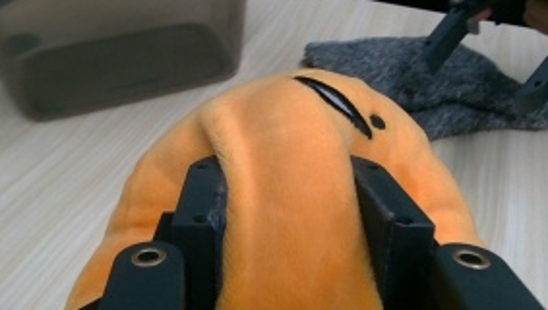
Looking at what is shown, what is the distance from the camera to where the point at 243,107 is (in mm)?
117

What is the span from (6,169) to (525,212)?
36.5 cm

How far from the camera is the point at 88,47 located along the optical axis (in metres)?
0.302

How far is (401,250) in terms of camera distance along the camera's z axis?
0.251 ft

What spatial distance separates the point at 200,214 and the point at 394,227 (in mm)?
35

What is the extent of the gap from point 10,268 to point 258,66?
0.265 meters

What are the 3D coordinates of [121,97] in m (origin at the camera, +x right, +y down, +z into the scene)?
(-0.129, -0.048, 0.347)

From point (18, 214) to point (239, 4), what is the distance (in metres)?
0.226

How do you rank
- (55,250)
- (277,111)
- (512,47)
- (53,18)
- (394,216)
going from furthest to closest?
(512,47) > (53,18) > (55,250) > (277,111) > (394,216)

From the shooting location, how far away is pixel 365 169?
0.098 m

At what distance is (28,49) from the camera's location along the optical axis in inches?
11.26

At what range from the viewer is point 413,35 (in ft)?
1.501

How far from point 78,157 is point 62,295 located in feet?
0.371

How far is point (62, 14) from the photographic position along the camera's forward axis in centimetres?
27.7

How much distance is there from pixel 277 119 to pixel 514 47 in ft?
1.406

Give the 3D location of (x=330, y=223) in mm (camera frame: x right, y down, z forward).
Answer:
(11, 14, 85)

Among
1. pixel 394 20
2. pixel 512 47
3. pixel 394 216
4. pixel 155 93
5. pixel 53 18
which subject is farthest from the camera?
pixel 394 20

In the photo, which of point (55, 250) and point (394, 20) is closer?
point (55, 250)

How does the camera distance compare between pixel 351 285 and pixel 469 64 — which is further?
pixel 469 64

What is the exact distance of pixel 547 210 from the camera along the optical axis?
0.293m

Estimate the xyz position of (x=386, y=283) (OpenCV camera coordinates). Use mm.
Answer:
(21, 24, 79)

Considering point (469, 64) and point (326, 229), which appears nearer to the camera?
point (326, 229)

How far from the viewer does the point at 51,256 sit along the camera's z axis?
245mm
